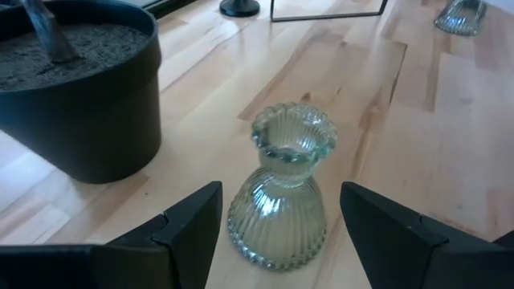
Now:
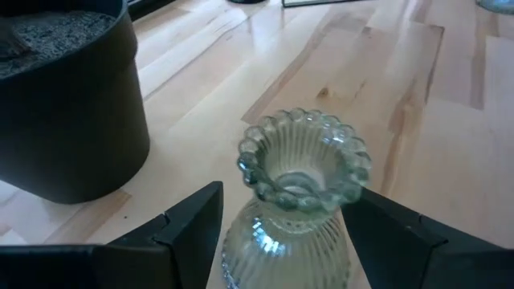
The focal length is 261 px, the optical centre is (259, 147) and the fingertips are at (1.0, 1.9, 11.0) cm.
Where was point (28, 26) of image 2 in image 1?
[69, 36]
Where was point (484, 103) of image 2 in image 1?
[435, 108]
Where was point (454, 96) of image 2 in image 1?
[412, 102]
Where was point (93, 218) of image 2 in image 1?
[117, 196]
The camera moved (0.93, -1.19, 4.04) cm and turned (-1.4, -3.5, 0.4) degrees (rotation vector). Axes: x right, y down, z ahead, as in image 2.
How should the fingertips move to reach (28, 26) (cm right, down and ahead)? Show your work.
Match in image 1: (69, 36)
Lens distortion: small
With the camera's turn undone = (69, 36) rotated by (1.4, 3.5, -0.4) degrees = (90, 34)
Disparity in x = 90 − 28 = 62 px
Pixels from centre = 90 − 259 = -169 px
Depth = (focal length × move right − pixels from centre × move ahead) / disparity = (261 × 0.93 − (-169) × 4.04) / 62 = (242.73 − (-682.76)) / 62 = 925.49 / 62 = 14.9 cm
Right of the camera ≈ -13.4 cm
Down from the camera ≈ -7.0 cm
From the fingertips = (right, down, depth) − fingertips = (-13.4, -7.0, 14.9) − (1.0, 1.9, 11.0) = (-14.4, -8.9, 3.9) cm
Between the fingers? no
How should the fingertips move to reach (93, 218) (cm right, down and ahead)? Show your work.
Match in image 1: (117, 196)
Lens distortion: small
With the camera's turn undone = (117, 196) rotated by (1.4, 3.5, -0.4) degrees = (138, 189)
Disparity in x = 138 − 93 = 45 px
Pixels from centre = 138 − 259 = -121 px
Depth = (focal length × move right − pixels from centre × move ahead) / disparity = (261 × 0.93 − (-121) × 4.04) / 45 = (242.73 − (-488.84)) / 45 = 731.57 / 45 = 16.3 cm
Right of the camera = (x − centre x) × depth / focal length = (93 − 259) × 16.3 / 261 = -10.4 cm
Down from the camera = (y − centre y) × depth / focal length = (218 − 147) × 16.3 / 261 = 4.4 cm
From the fingertips = (right, down, depth) − fingertips = (-10.4, 4.4, 16.3) − (1.0, 1.9, 11.0) = (-11.4, 2.5, 5.3) cm
Between the fingers? no
